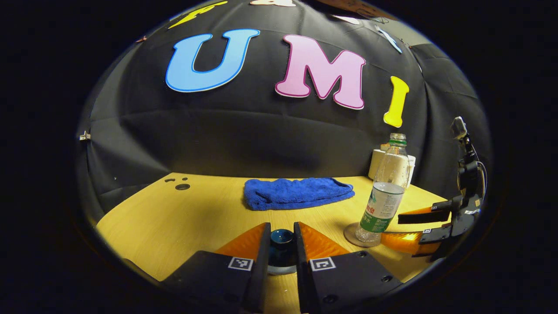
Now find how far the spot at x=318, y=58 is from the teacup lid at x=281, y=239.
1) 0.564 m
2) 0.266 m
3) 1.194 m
1
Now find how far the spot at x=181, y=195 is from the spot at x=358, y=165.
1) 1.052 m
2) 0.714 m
2
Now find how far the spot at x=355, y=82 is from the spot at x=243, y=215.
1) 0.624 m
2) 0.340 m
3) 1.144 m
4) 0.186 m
1
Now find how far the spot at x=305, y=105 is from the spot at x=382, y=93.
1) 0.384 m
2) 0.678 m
1
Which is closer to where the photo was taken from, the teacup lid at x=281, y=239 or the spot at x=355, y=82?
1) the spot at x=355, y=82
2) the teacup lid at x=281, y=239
2
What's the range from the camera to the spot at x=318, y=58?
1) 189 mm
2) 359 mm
2
